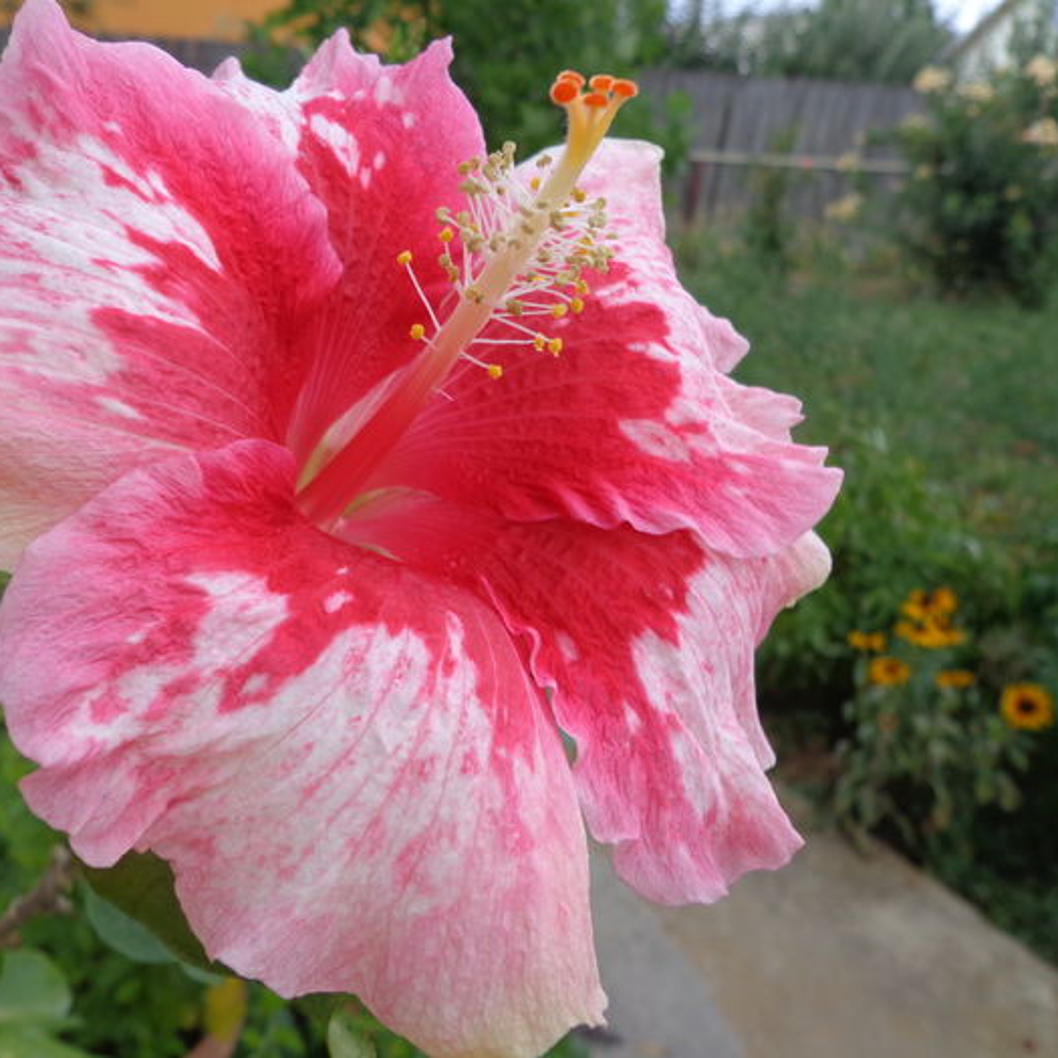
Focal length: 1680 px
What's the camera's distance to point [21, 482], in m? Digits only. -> 0.238
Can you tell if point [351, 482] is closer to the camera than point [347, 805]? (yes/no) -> no
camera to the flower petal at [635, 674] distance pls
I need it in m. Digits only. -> 0.253
